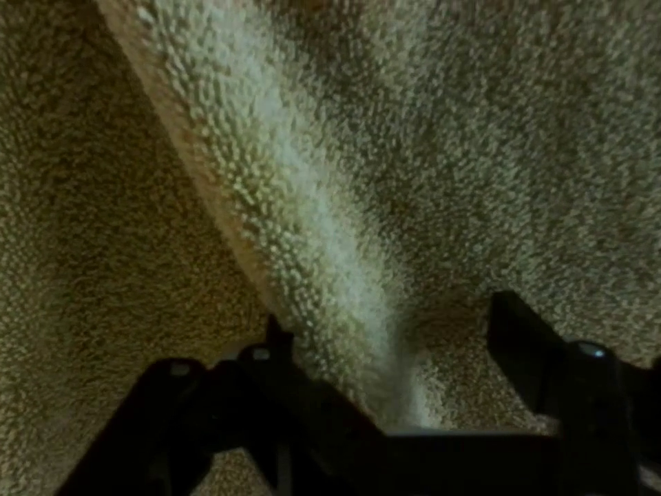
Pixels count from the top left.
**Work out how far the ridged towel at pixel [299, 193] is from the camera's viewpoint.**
12.4 cm

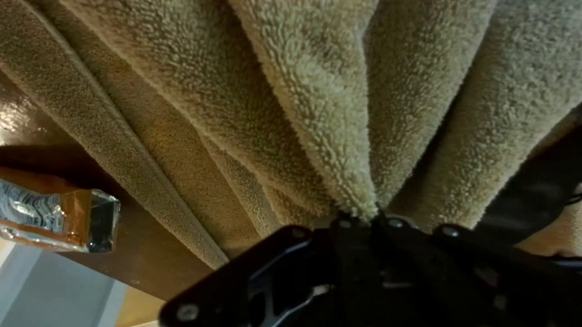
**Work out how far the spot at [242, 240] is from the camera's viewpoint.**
45.1 cm

